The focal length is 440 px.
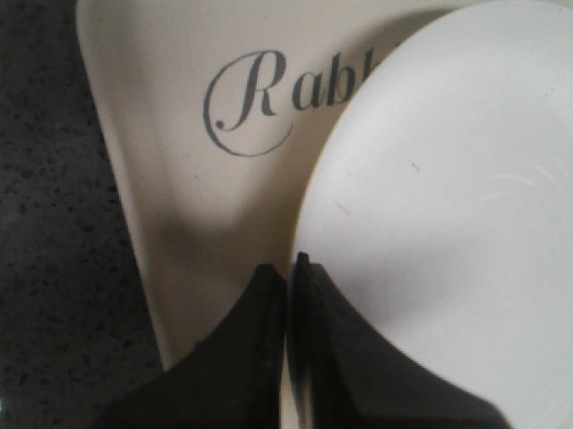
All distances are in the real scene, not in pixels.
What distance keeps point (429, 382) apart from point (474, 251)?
0.112 m

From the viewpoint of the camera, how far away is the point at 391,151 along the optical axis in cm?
15.4

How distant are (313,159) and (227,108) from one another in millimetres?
33

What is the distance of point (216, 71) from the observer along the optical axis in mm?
134

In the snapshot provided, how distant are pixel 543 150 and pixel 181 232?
0.475 ft

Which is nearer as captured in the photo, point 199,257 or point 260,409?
point 260,409

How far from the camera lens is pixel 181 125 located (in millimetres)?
130

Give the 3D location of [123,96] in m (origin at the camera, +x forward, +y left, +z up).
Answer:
(0.122, 0.045, 0.027)

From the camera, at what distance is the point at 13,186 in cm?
11.4

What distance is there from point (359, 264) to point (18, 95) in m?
0.112

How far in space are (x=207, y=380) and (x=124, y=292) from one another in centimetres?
6.6

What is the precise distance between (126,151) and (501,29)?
13.8cm

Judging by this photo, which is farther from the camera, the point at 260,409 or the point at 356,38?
the point at 356,38

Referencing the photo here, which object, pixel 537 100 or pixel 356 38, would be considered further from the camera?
pixel 537 100

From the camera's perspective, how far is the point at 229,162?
0.441 ft

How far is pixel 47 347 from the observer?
0.378ft

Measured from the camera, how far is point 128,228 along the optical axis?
12.4 centimetres

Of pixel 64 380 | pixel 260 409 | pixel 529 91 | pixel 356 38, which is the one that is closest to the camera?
pixel 260 409

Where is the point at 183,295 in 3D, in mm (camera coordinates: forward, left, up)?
(127, 30, -29)

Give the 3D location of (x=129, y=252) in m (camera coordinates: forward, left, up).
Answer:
(0.124, 0.044, -0.016)

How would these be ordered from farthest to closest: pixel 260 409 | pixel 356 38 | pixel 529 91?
pixel 529 91, pixel 356 38, pixel 260 409

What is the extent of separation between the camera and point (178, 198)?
0.421ft

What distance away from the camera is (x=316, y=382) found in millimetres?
89
